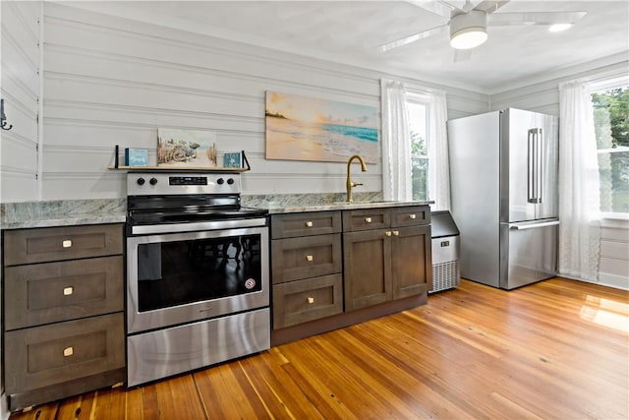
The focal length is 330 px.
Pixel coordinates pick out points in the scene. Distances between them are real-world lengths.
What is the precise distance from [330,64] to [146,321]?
2766 millimetres

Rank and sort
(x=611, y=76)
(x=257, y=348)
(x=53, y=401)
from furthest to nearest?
(x=611, y=76) > (x=257, y=348) > (x=53, y=401)

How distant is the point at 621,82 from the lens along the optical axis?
3484mm

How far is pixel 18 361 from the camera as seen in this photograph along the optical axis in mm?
1611

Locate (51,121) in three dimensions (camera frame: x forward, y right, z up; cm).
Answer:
(223, -176, 59)

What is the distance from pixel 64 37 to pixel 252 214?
177 cm

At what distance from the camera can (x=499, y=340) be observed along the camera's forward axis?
2354 millimetres

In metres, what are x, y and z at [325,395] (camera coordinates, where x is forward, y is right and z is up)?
(1.76, 0.06, -0.98)

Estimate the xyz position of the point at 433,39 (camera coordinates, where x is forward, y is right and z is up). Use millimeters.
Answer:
(3078, 1103, 1570)

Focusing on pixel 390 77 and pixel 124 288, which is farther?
pixel 390 77

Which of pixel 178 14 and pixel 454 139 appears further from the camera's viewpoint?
pixel 454 139

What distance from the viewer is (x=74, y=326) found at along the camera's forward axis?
1.72m

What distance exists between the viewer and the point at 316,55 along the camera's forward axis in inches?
127

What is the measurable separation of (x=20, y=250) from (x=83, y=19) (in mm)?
1688

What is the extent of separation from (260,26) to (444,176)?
8.61 ft

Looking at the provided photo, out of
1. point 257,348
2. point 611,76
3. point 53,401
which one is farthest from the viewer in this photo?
point 611,76

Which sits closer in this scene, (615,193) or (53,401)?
(53,401)

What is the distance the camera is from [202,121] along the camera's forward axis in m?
2.72

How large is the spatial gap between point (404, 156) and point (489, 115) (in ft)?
3.26

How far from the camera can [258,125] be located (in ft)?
9.69

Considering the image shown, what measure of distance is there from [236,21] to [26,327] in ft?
8.04

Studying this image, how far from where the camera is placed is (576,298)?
3.21m

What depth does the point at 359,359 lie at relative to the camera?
2.13 m
